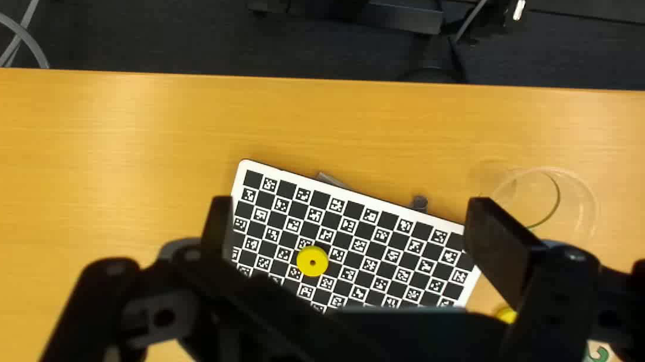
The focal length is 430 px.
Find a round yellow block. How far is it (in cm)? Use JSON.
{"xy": [311, 260], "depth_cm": 51.1}
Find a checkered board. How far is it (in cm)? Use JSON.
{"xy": [390, 257], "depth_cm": 50.4}
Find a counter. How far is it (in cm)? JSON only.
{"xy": [36, 185], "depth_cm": 55.3}
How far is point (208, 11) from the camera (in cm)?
148.9
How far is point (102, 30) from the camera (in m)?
1.55
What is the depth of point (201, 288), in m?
0.10
